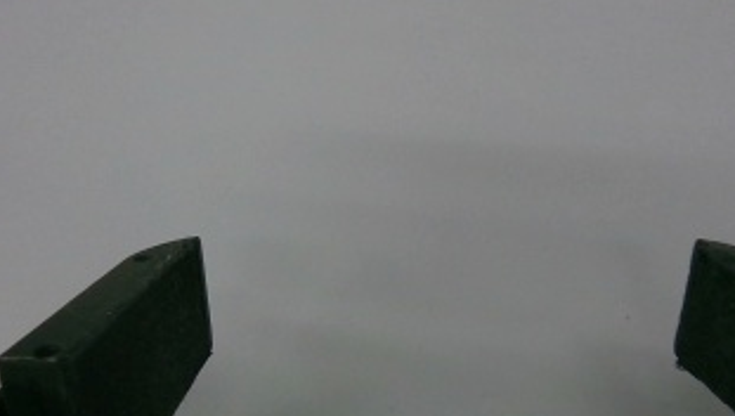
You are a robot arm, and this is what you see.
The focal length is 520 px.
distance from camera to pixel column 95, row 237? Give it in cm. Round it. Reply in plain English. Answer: Pixel column 95, row 237 appears at a camera distance of 14 centimetres.
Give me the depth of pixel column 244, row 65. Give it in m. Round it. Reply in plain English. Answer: The distance between the lens and pixel column 244, row 65 is 0.19 metres.
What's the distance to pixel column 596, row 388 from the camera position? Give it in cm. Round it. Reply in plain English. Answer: Relative to the camera, pixel column 596, row 388 sits at a depth of 10 centimetres.
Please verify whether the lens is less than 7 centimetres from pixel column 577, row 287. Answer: no
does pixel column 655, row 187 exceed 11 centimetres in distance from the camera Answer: yes
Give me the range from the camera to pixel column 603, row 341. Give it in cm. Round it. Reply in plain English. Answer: The depth of pixel column 603, row 341 is 11 centimetres.
